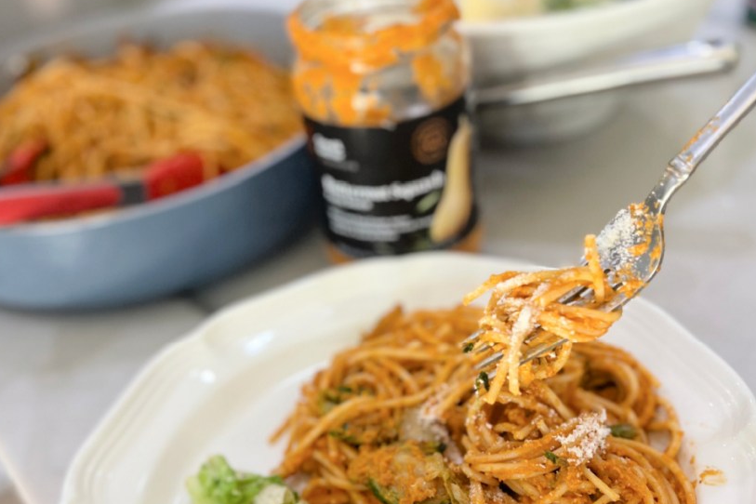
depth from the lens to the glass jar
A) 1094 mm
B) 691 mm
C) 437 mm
B)
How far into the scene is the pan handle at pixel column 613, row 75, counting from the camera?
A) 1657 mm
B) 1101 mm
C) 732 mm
C)
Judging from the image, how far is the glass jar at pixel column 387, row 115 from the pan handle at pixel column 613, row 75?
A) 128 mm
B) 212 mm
A)
